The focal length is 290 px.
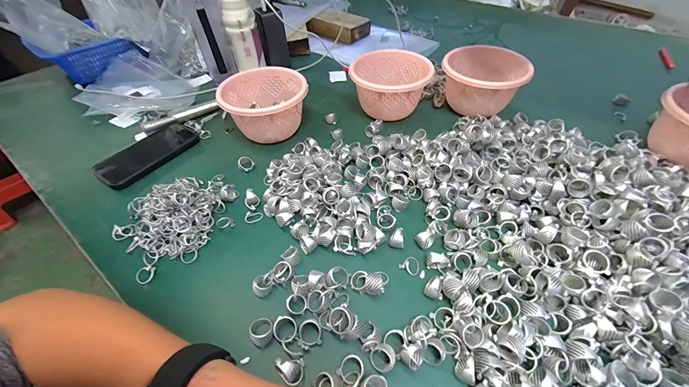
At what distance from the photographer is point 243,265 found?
367 mm

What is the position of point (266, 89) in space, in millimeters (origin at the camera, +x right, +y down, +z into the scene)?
(-152, -203, 566)

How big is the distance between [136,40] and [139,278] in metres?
0.69

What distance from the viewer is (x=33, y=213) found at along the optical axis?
4.805 feet

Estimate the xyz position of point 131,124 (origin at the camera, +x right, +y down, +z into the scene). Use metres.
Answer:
(-0.431, -0.140, 0.587)

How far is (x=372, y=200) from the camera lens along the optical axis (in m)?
0.41

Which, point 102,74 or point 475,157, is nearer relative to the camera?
point 475,157

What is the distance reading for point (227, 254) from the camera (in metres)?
0.38

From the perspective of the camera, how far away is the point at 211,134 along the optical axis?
1.810 feet

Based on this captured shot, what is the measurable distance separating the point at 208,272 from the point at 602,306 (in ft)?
1.41

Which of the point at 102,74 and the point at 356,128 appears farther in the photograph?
the point at 102,74

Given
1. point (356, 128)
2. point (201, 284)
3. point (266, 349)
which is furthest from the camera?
point (356, 128)

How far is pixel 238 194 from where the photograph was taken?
1.447ft

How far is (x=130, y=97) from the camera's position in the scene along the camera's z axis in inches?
24.44

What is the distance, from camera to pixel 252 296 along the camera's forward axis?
0.34 meters

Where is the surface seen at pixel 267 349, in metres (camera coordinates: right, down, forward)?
(-0.081, 0.165, 0.305)

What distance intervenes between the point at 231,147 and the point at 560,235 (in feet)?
1.70

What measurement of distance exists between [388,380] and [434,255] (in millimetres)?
140

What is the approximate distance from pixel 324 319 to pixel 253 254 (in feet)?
0.42

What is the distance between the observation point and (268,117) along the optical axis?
46.6 centimetres

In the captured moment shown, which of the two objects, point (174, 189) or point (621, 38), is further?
point (621, 38)

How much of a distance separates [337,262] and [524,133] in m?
0.35

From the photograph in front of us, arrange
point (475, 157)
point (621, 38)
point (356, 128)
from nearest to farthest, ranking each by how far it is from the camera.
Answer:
point (475, 157) → point (356, 128) → point (621, 38)
